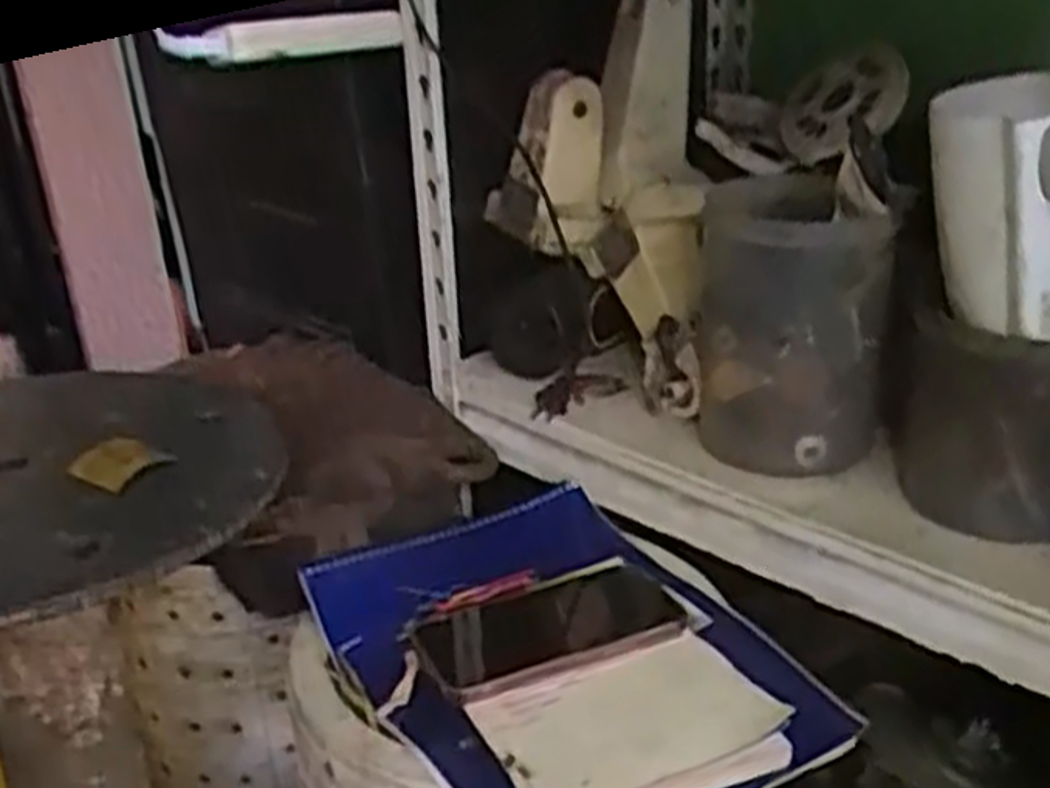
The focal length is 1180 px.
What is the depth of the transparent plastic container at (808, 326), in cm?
80.8
